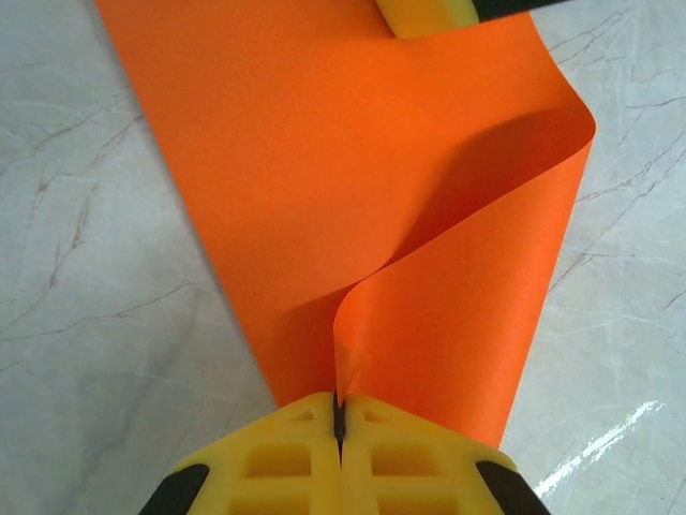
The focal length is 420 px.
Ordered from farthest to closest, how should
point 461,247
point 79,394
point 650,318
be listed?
point 650,318
point 461,247
point 79,394

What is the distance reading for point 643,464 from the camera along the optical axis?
126 mm

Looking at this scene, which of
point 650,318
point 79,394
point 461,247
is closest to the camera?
point 79,394

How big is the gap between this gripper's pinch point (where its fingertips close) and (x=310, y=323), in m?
0.02

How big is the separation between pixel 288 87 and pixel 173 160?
3.0 centimetres

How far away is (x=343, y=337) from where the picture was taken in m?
0.10

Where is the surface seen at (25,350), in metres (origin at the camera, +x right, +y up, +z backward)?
(-0.061, -0.018, -0.081)

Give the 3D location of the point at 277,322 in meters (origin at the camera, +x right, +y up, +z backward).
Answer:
(-0.013, -0.014, -0.093)

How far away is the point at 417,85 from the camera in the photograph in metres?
0.10

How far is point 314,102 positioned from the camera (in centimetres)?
9.4

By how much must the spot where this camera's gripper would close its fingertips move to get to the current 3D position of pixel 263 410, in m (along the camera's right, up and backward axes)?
(-0.017, 0.001, -0.001)

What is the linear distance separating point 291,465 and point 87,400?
4.5cm

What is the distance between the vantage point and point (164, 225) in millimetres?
88

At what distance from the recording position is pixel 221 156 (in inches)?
3.50

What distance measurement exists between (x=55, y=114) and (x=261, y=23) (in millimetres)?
46

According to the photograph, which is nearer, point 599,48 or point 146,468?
point 146,468

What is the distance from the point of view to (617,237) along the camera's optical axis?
0.12 m

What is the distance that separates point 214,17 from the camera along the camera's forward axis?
88mm

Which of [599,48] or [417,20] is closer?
[417,20]

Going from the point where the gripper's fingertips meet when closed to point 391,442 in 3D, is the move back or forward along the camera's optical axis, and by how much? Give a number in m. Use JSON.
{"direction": "back", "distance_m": 0.023}

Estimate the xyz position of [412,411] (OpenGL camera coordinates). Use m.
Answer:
(0.018, -0.036, -0.100)

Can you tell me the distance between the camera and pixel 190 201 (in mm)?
88

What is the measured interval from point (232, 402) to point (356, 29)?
0.294 feet

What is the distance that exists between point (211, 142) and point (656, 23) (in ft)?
0.44

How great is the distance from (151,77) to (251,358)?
0.06 m

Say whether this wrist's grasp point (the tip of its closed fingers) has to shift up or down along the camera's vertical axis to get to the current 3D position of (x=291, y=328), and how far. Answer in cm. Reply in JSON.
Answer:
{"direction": "up", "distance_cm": 2.0}

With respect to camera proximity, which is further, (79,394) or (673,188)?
(673,188)
